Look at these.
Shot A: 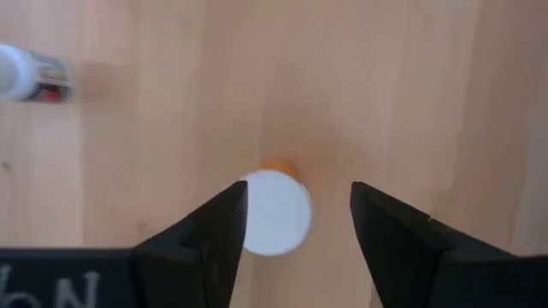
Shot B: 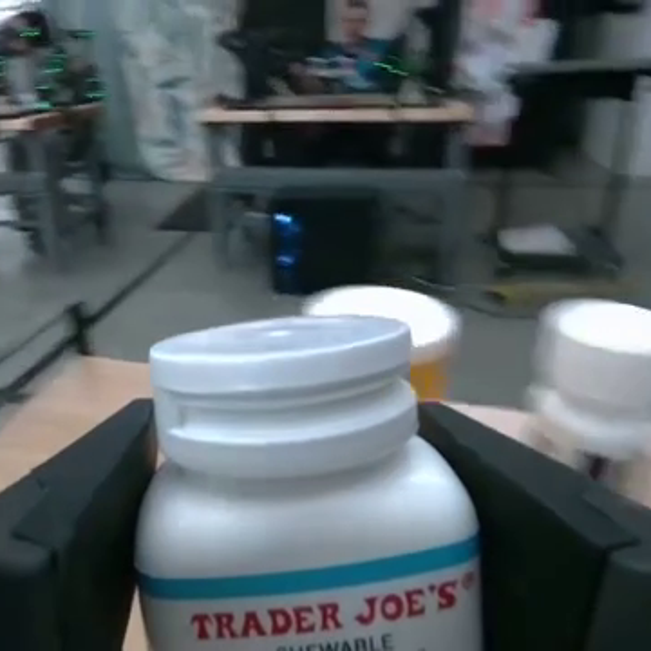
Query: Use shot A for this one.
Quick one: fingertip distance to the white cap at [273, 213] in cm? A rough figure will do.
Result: The distance separating the white cap at [273, 213] from the fingertips is 4 cm.
